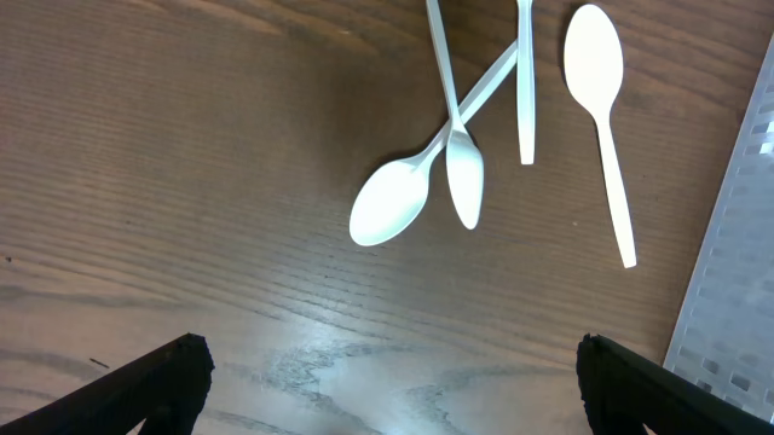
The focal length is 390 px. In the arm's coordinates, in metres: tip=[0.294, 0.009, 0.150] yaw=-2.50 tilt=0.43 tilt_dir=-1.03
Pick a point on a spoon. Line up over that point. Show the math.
Spoon: pixel (593, 44)
Where the gripper would land: (376, 262)
Gap right in the picture: about 0.132 m
Gap up in the picture: about 0.138 m
Picture right, in the arm's axes = (cos(yaw), sin(yaw)) = (cos(-2.50), sin(-2.50)) = (-0.801, -0.598)
Picture up, in the arm's axes = (-sin(yaw), cos(yaw)) = (0.598, -0.801)
Move = gap right * picture right + gap up * picture up = 0.132 * (-0.801, -0.598) + 0.138 * (0.598, -0.801) = (-0.023, -0.189) m
Goal = tip + move = (0.294, 0.009) + (-0.023, -0.189) = (0.271, -0.180) m
Length of the move = sqrt((-0.023)^2 + (-0.189)^2) = 0.190 m
Lined up already (within 0.02 m)? 0.190 >= 0.02, so no
